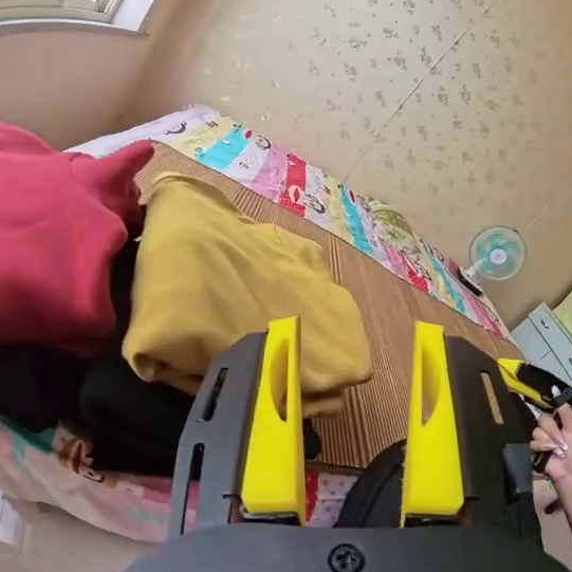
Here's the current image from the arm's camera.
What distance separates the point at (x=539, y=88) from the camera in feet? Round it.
about 5 feet

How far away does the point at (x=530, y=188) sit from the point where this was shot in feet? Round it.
about 6 feet

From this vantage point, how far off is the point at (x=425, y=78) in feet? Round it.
about 5 feet

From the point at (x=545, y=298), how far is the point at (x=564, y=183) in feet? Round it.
about 5 feet

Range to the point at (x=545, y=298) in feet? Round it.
about 8 feet

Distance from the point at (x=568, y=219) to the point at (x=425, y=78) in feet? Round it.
about 6 feet

